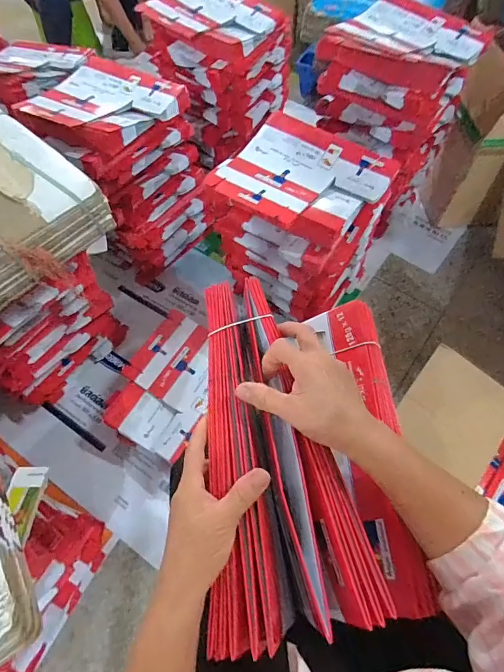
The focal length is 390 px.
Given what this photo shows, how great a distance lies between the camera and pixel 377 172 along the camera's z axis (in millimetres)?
891

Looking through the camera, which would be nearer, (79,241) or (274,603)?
(274,603)

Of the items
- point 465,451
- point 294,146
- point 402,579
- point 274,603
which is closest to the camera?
point 274,603

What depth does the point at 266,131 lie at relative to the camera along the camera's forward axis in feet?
3.165

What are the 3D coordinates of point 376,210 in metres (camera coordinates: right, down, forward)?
(0.310, -0.313, 0.958)

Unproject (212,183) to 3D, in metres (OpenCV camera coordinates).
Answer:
(-0.091, -0.350, 0.886)

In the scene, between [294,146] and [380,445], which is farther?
[294,146]

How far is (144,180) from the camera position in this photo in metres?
1.057

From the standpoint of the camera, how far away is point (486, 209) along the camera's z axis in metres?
1.337

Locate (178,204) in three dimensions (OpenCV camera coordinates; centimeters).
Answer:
(-22.9, -41.2, 120.6)

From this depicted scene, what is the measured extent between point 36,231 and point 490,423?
3.047ft

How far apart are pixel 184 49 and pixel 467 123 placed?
904mm

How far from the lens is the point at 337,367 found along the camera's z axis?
14.40 inches

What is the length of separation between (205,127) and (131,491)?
117.6 centimetres

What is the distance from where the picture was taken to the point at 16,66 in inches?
50.16

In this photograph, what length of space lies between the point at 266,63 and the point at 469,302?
1.022 metres

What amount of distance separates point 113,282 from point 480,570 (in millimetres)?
1256

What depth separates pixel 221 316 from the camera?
431mm

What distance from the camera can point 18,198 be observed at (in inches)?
26.74

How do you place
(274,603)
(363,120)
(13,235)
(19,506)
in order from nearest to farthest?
(274,603) → (19,506) → (13,235) → (363,120)

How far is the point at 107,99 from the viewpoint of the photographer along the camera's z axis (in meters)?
1.001

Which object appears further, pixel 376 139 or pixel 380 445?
pixel 376 139

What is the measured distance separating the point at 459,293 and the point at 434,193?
391 mm
